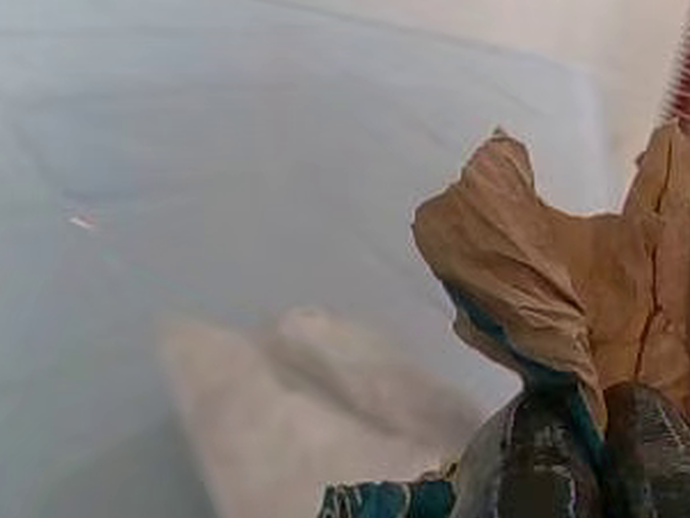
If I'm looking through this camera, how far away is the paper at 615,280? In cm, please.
around 11.9 cm
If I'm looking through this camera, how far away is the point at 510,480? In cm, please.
around 7.3 cm
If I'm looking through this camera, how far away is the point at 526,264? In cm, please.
around 10.3 cm
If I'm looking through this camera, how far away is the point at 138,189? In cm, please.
around 42.4 cm
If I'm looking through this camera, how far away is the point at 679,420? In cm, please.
around 9.1 cm
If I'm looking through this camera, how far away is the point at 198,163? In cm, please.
around 46.0 cm
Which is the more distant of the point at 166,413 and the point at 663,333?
the point at 166,413
